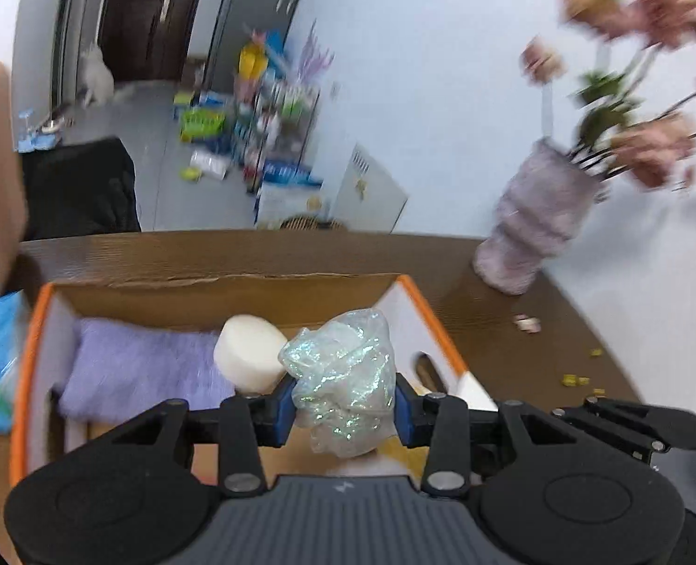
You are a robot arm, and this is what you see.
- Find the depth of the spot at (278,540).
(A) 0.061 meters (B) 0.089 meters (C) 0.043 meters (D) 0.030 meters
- C
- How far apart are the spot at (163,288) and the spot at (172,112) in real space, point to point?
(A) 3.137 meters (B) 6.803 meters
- A
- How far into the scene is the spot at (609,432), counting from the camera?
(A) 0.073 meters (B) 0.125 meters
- B
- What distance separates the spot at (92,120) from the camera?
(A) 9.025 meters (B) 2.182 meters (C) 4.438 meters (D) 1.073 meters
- B
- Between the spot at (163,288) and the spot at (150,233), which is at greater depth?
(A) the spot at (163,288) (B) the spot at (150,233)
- B
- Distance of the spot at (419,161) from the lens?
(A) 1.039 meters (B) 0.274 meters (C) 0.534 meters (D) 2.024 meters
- A
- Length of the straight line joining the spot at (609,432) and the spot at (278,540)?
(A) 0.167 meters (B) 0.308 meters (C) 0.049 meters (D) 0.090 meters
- A
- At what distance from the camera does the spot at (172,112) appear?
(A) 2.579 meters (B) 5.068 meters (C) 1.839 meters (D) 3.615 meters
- A
